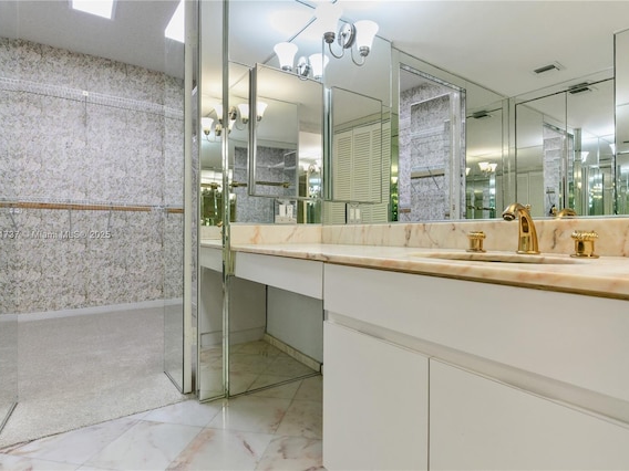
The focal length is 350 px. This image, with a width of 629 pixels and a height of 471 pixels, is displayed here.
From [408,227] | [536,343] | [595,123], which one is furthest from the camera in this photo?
[408,227]

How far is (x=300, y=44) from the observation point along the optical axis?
2114 mm

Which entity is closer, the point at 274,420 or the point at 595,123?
the point at 595,123

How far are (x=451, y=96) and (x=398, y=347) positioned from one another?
1.10m

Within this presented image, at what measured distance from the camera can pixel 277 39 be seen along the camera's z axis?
6.74 feet

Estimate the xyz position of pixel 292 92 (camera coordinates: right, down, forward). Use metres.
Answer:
(-0.13, -0.87, 2.10)

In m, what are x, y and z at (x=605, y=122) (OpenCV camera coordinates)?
(0.85, -0.33, 1.00)

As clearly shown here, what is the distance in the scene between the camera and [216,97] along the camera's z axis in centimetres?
178

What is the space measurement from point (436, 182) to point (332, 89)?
101 centimetres

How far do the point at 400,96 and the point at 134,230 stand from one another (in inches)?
127

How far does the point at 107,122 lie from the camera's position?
3.67 m

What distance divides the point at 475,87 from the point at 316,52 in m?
1.16

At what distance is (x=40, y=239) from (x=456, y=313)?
392 cm

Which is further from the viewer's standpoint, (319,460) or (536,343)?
(319,460)

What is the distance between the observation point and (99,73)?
3658 mm

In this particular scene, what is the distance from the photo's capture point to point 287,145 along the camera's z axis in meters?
2.09

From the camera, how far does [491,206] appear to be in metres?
1.27

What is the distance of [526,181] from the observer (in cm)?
119

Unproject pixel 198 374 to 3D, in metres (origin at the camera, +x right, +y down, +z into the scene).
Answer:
(-0.58, 0.70, 1.76)

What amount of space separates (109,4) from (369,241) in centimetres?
292

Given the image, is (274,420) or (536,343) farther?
(274,420)

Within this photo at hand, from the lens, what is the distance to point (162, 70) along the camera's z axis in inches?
153

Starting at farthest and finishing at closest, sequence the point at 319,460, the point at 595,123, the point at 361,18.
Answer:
the point at 361,18
the point at 319,460
the point at 595,123
